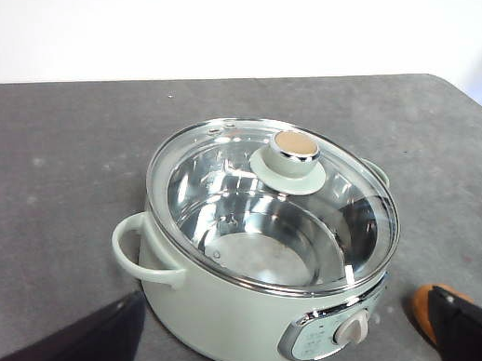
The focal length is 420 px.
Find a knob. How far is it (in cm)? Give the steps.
Position in the image: (353, 330)
Edge pixels: (337, 344), (368, 319)
Size in pixels = √((368 - 337)² + (344 - 319)²) = 40 px
Real size ≈ 3.5 cm
Distance from the camera = focal length × real size / size in pixels = 420 × 3.5 / 40 = 36.8 cm
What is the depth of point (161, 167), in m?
0.39
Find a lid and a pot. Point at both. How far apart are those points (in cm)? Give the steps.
Lid: pixel (271, 207), depth ≈ 50.7 cm
Pot: pixel (268, 228), depth ≈ 52.1 cm
Difference in the image plane ≈ 2.6 cm
Depth difference = 52.1 - 50.7 = 1.4 cm
Straight-line distance = √(difference in the image plane² + depth difference²) = √(2.6² + 1.4²) = 3.0 cm
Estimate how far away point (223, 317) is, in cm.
34.1
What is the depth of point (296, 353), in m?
0.36
